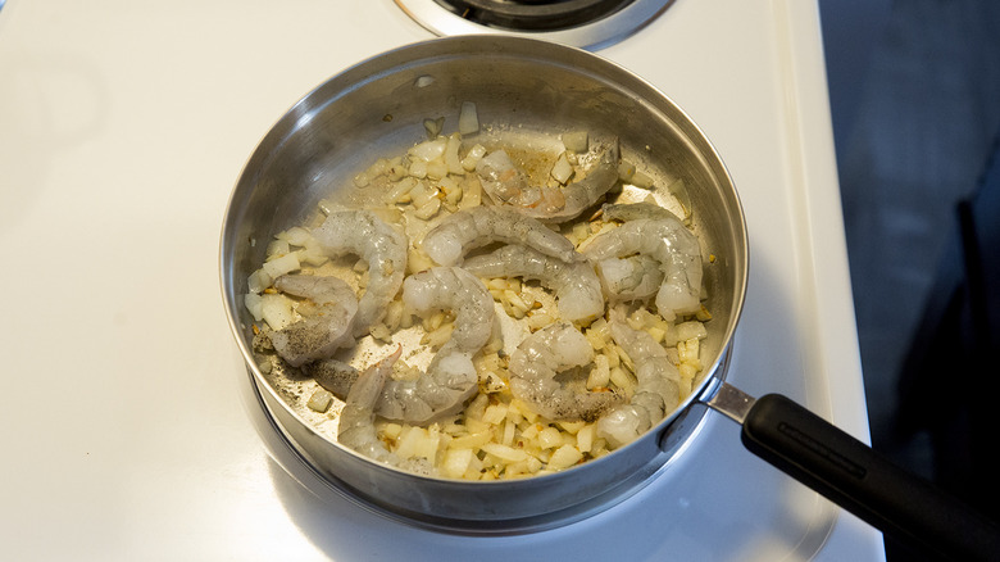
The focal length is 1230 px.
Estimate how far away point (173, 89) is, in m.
0.624
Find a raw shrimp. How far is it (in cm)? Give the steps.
Position in the image: (492, 231)
Edges: (427, 234), (572, 243)
Size in the image = sqrt((572 - 427)^2 + (243 - 234)^2) = 145 px
True size ≈ 7.0 cm
Depth = focal length * true size / size in the image = 1230 * 7.0 / 145 = 59.4 cm
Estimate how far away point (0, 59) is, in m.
0.628
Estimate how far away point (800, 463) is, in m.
0.472
